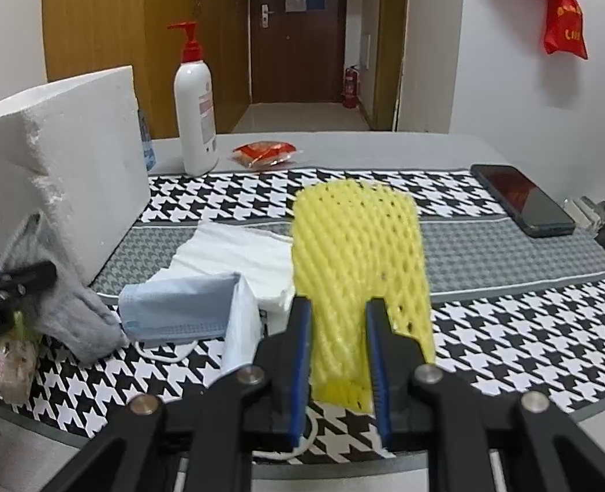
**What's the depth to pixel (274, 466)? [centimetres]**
15.9 cm

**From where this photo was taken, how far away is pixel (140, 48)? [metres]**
1.193 m

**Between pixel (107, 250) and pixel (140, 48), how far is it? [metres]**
1.307 m

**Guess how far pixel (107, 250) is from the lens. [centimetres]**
29.7 cm

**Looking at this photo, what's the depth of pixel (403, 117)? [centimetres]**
191.4 cm

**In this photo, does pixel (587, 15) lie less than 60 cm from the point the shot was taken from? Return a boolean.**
false

